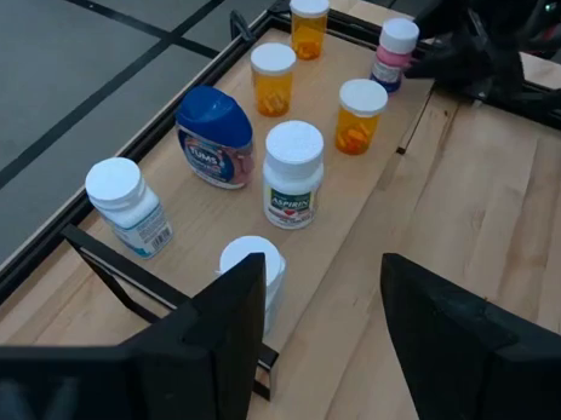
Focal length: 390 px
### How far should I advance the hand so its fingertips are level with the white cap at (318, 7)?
approximately 15.7 inches

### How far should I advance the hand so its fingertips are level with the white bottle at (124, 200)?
approximately 6.5 inches

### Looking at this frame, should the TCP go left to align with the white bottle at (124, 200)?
yes

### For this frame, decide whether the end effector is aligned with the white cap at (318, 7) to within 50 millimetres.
no

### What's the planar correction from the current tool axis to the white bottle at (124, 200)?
5.1 inches to the left / 1.4 inches down

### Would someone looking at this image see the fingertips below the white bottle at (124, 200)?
yes

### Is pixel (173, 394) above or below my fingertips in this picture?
below

